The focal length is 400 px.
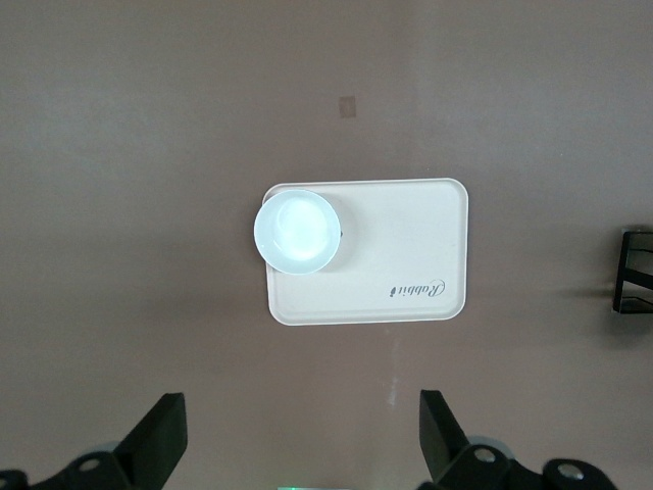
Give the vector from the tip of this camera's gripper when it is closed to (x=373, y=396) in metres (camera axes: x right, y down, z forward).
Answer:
(0.084, 0.181, 0.488)

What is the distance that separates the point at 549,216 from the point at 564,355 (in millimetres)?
234

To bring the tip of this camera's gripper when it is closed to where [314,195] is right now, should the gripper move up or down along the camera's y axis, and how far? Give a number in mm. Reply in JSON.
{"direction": "up", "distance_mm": 135}

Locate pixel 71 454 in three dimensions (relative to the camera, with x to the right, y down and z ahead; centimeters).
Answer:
(-43.6, 34.7, 66.3)

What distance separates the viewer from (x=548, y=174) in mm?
589

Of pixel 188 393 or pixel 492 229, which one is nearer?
pixel 492 229

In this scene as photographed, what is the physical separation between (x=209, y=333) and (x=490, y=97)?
21.81 inches

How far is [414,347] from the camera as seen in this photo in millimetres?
638

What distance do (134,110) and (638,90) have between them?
72.8 centimetres

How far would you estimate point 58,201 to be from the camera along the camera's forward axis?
1.927 ft

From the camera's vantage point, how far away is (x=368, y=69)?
55.8 cm

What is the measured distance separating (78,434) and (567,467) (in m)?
0.78

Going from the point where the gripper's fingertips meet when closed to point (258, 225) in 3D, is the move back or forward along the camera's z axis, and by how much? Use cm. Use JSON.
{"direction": "forward", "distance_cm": 38.2}

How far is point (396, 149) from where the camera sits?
0.58 meters

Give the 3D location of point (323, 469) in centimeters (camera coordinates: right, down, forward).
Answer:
(-1.0, 37.8, 67.7)

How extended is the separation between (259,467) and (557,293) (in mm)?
572

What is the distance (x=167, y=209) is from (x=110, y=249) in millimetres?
111

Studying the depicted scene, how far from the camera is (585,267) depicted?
24.30 inches

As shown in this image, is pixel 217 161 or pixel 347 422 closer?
pixel 217 161

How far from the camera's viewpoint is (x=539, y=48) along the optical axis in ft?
1.82

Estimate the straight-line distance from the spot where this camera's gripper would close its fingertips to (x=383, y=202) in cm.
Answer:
45.6

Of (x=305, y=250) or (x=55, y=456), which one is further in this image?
(x=55, y=456)

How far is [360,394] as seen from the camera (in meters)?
0.65

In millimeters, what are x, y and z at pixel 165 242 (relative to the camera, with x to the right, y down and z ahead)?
(-250, -11, 601)

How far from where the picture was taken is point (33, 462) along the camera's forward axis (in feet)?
2.18
